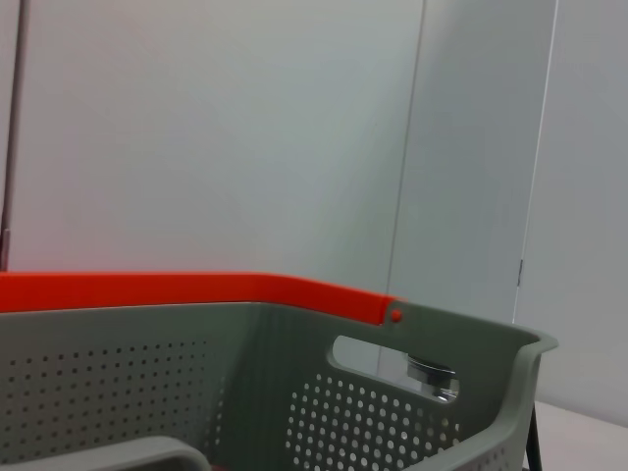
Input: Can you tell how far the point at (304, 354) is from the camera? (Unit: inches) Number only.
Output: 19.1
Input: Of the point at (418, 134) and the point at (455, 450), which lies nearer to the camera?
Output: point at (455, 450)
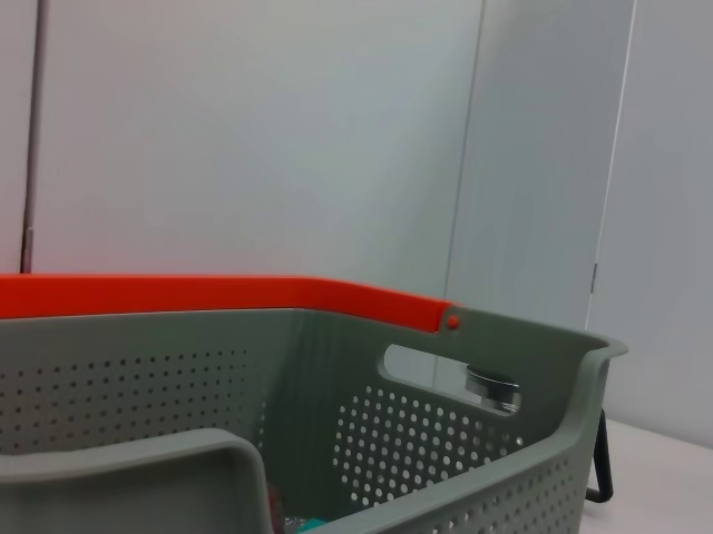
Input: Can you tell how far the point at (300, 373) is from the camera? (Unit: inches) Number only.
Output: 20.3
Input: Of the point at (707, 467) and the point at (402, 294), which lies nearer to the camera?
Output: point at (402, 294)
